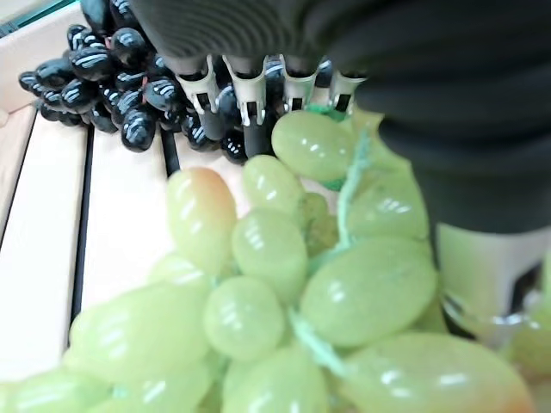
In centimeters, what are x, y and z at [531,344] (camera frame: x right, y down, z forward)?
(6.2, 3.1, 6.6)

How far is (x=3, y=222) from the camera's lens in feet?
0.658

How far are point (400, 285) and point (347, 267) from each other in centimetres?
1.7

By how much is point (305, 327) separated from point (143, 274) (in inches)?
4.45

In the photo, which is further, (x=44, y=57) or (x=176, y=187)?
(x=44, y=57)

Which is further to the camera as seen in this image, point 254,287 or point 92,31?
point 92,31

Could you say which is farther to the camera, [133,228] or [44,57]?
[44,57]

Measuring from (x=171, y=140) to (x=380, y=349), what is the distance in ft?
0.660

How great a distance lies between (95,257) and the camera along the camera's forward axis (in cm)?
16.8

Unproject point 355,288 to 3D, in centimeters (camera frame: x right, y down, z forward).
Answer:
(2.3, 2.0, 8.1)

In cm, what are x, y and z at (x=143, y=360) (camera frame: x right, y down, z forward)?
(-3.4, 3.4, 6.6)

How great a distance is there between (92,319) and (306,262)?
6.4cm

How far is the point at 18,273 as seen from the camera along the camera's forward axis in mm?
172

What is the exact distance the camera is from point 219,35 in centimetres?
8.1

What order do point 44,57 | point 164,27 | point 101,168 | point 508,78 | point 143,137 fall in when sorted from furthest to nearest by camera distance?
point 44,57 > point 101,168 > point 143,137 > point 164,27 > point 508,78

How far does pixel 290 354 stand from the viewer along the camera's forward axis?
77 millimetres

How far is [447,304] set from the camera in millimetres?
79

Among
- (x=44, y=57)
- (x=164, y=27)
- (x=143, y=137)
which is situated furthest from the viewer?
(x=44, y=57)

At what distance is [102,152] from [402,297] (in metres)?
0.242

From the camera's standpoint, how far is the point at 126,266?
6.28 inches

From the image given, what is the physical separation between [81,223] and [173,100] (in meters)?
0.111

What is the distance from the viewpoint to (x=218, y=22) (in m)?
0.076

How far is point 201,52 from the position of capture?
0.262 ft
